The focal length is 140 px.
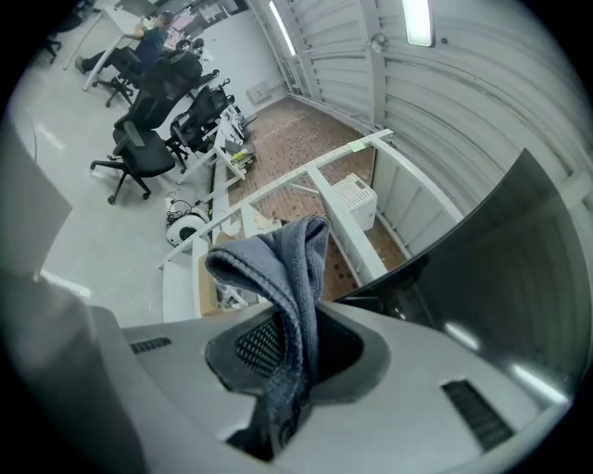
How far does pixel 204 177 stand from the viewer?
2085 mm

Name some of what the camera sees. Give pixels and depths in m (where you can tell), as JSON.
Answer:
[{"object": "cloth", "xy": [287, 277], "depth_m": 0.090}, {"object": "dark screen", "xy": [500, 277]}]

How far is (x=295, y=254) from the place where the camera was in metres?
0.093

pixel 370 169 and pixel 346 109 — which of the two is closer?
pixel 370 169

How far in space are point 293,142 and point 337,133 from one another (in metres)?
0.708

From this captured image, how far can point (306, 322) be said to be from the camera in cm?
8.4

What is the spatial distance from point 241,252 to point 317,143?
2.191 m

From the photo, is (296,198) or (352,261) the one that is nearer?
(352,261)

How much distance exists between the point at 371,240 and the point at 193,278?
1277 mm

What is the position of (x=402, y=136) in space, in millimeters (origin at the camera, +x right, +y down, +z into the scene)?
(1333, -1264, 1369)

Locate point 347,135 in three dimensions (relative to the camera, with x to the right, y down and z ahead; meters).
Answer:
(0.680, -1.400, 1.716)

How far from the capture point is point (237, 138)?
2.261 meters

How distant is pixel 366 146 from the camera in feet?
2.254

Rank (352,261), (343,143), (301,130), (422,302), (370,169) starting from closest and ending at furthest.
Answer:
1. (422,302)
2. (352,261)
3. (370,169)
4. (343,143)
5. (301,130)

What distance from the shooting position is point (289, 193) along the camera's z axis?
62.20 inches

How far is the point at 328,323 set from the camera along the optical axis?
82 mm

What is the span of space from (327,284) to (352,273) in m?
0.220

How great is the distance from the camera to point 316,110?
91.11 inches
